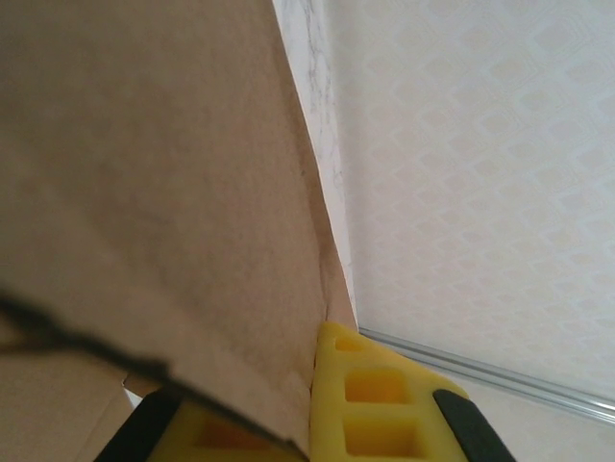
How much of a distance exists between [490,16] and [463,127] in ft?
0.410

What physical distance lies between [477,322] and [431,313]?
0.084m

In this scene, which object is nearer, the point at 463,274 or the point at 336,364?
the point at 336,364

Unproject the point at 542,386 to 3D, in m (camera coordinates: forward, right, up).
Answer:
(0.739, 0.469, -0.311)

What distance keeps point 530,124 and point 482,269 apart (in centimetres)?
26.3

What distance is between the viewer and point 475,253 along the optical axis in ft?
1.945

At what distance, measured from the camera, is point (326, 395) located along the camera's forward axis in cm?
6.2

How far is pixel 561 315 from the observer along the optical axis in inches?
23.69

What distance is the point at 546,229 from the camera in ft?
1.667

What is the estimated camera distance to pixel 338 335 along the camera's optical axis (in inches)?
3.30

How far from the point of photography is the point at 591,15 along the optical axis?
341 mm

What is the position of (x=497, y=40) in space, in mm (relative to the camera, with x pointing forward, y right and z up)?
(385, 198, 195)

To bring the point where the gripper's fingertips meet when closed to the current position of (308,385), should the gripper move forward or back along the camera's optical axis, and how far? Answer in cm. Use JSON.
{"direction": "back", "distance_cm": 2.8}

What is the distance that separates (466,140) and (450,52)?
0.364 feet

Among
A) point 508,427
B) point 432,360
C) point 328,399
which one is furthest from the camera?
point 432,360

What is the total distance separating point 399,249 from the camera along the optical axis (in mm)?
666

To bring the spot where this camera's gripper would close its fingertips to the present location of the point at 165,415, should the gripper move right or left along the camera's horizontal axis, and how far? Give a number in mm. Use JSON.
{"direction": "left", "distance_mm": 22}

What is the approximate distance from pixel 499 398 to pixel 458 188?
0.501m

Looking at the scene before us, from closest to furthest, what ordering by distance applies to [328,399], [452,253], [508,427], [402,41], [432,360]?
[328,399]
[402,41]
[452,253]
[508,427]
[432,360]

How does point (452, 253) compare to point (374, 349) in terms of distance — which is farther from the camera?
point (452, 253)

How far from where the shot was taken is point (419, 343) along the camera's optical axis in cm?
84.6

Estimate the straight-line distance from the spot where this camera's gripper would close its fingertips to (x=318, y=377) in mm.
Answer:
28

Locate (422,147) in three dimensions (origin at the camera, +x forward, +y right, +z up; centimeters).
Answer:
(50.7, 15.7, 11.0)

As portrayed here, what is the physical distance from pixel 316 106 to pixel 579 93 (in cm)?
27.6

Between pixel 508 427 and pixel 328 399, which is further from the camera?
pixel 508 427

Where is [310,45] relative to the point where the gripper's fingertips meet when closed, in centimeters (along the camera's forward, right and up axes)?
(30.4, 0.4, 22.5)

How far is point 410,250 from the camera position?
655 mm
